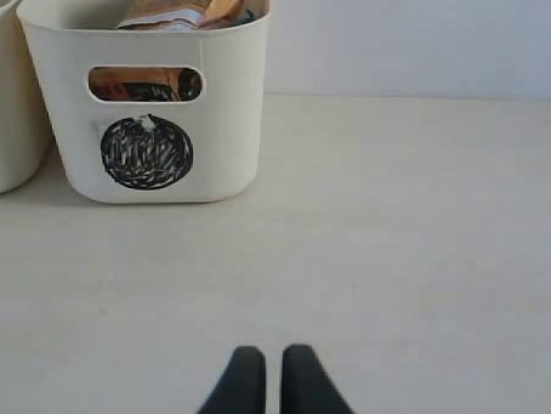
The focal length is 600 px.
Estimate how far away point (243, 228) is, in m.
0.46
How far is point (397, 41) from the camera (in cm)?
63.5
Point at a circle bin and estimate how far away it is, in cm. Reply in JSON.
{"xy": [208, 136], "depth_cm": 44.2}
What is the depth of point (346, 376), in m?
0.34
